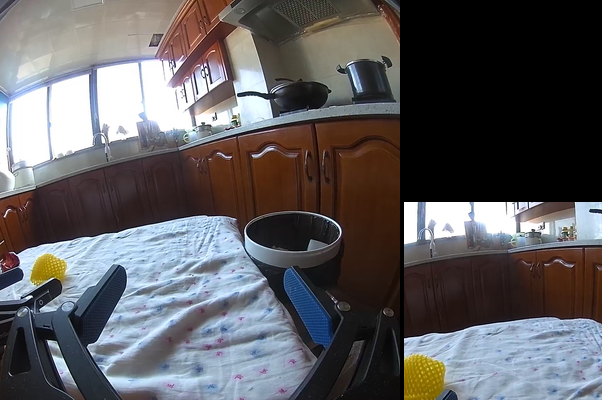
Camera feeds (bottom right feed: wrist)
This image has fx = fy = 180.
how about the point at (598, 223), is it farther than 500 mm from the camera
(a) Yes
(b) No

a

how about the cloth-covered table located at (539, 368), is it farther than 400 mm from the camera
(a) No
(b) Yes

a

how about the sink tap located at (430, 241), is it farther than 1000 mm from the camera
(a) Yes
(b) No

a

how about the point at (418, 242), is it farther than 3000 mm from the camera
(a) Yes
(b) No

b

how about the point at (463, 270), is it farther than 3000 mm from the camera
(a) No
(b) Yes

a

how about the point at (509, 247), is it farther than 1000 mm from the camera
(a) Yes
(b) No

a

